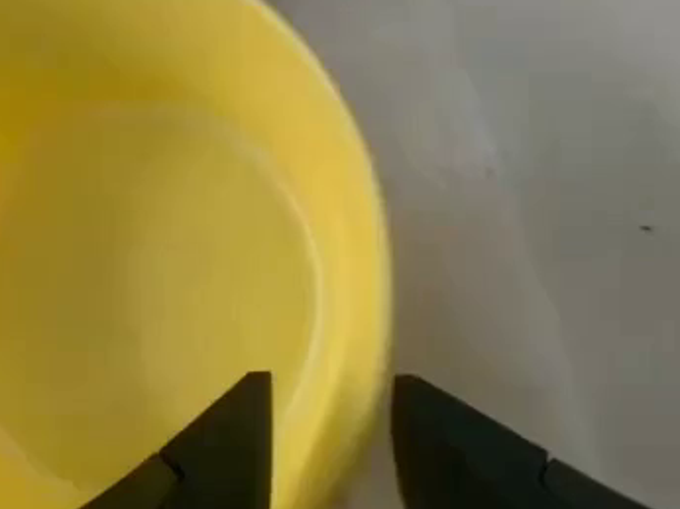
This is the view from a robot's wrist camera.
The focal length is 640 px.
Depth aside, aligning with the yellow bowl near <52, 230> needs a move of 6.2 centimetres to the left and 2.2 centimetres up.
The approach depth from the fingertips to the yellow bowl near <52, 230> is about 4.2 centimetres.
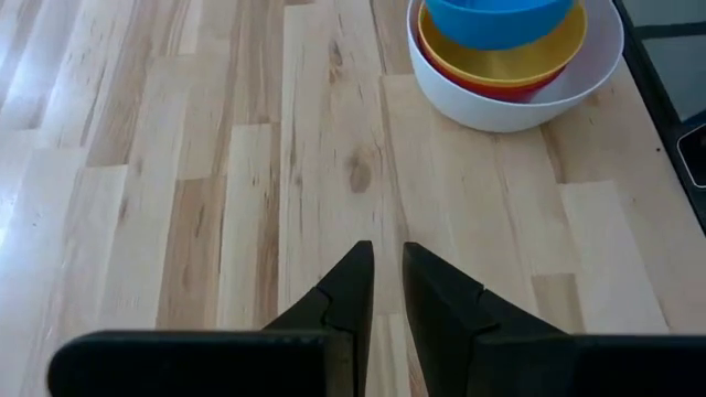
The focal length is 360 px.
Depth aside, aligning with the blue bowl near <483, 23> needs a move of 7.2 centimetres to the right and 8.6 centimetres up.
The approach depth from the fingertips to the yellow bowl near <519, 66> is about 19.5 centimetres.
